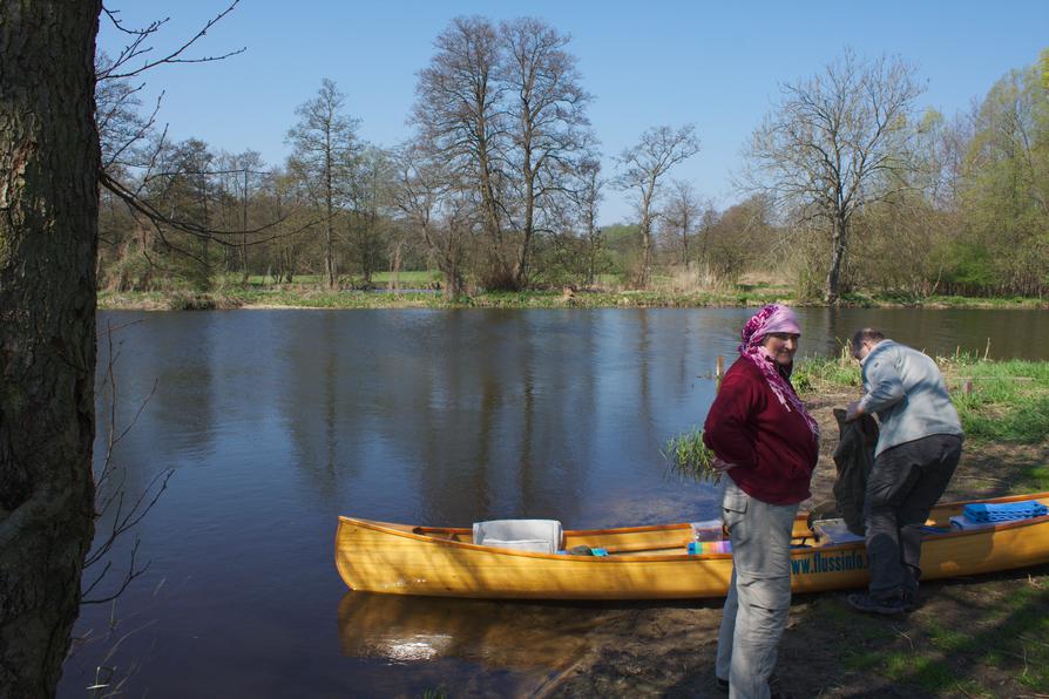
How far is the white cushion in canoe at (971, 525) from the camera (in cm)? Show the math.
Edge pixels: (949, 522), (1003, 522)
True span ~ 37.8 cm
Apparent span = 1003 - 949 = 54 px
Focal length ~ 760 px
Depth = focal length * true span / apparent span = 760 * 37.8 / 54 = 532.0 cm
